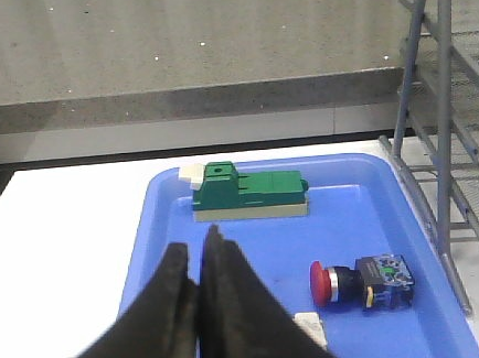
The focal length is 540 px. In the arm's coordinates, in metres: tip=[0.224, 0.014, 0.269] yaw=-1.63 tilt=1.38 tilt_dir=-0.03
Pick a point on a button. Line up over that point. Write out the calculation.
Button: pixel (363, 282)
Spot straight below the gripper: below the picture
Gap right in the picture ≈ 0.101 m
Gap up in the picture ≈ 0.232 m
Picture right, in the arm's axes = (cos(yaw), sin(yaw)) = (cos(-1.63), sin(-1.63)) = (-0.059, -0.998)
Picture up, in the arm's axes = (-sin(yaw), cos(yaw)) = (0.998, -0.059)
Move = gap right × picture right + gap up × picture up = 0.101 × (-0.059, -0.998) + 0.232 × (0.998, -0.059) = (0.226, -0.114) m
New position = tip + move = (0.224, 0.014) + (0.226, -0.114) = (0.450, -0.100) m
Distance to move = √(0.226² + (-0.114)²) = 0.253 m
Lined up to begin with (within 0.02 m)? 0.253 ≥ 0.02, so no
